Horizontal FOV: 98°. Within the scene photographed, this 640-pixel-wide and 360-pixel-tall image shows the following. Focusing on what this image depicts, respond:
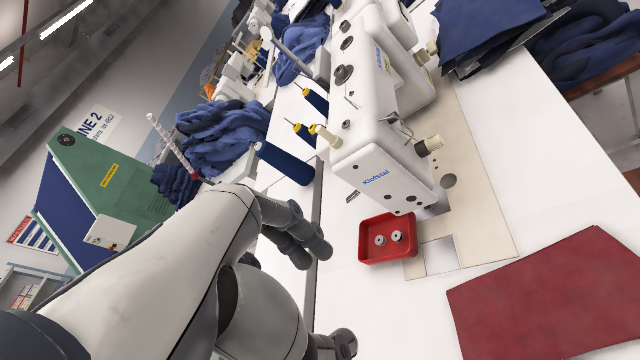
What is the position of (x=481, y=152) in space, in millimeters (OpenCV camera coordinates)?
(287, -49, 497)

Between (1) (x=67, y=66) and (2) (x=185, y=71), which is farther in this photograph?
(2) (x=185, y=71)

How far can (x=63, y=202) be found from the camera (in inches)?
109.84

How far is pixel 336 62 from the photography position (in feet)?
1.742

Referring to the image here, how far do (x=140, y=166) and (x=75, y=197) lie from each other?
59.0cm

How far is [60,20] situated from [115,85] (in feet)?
8.083

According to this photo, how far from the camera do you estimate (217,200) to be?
0.382 feet

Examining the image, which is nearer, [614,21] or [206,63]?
[614,21]

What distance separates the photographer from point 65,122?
5.077 meters

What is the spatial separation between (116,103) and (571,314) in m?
7.389

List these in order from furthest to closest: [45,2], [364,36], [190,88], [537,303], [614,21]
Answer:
1. [190,88]
2. [45,2]
3. [614,21]
4. [364,36]
5. [537,303]

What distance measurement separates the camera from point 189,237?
0.091 metres

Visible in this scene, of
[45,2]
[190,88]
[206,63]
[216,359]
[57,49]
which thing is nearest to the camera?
[216,359]

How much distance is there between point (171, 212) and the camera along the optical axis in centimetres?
284.2

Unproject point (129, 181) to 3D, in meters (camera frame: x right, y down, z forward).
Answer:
(-1.827, 0.014, 2.684)

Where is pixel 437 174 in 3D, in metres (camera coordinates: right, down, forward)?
(0.227, -0.011, 0.540)

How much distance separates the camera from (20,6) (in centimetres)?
404.7

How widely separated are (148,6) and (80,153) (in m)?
6.176

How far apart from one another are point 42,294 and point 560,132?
5.878 meters

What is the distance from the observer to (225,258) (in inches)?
3.80

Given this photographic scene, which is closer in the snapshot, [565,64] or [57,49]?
[565,64]

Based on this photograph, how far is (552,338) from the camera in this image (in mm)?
319

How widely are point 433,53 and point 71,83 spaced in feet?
20.989
